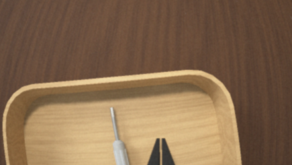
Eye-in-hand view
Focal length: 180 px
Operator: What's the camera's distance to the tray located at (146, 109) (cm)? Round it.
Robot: around 20 centimetres
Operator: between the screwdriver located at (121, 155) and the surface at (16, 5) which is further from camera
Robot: the surface at (16, 5)
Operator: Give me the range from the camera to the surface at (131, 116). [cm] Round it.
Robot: around 20 centimetres
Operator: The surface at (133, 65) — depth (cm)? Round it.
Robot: around 21 centimetres
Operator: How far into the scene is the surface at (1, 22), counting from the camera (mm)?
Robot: around 213 millimetres
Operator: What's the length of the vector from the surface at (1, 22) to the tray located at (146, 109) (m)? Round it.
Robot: around 0.26 metres
